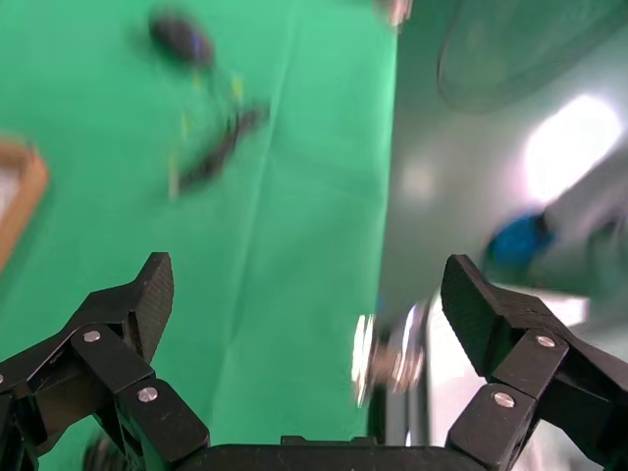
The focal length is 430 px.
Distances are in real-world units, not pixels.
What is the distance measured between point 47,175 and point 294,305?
295mm

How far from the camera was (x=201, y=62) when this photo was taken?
0.532 metres

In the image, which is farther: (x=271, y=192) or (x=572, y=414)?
(x=271, y=192)

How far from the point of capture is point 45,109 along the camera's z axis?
18.33 inches

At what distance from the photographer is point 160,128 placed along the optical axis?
0.483 m

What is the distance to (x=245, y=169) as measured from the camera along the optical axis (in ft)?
1.584

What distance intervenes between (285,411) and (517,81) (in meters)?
1.334

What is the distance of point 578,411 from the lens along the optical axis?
0.334 feet

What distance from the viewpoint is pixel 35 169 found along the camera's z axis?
0.411m

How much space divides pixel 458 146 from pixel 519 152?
176 millimetres

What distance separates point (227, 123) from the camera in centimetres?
50.3

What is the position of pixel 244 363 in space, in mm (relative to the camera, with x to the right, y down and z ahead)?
(-66, 121, 397)

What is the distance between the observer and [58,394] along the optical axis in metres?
0.094

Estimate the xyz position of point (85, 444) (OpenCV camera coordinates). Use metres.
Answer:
(-0.193, 0.177, 0.344)

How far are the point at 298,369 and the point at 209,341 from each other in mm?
89

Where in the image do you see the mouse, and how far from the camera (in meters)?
(183,39), 0.532 meters

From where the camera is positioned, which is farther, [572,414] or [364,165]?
[364,165]

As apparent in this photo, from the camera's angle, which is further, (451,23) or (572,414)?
(451,23)
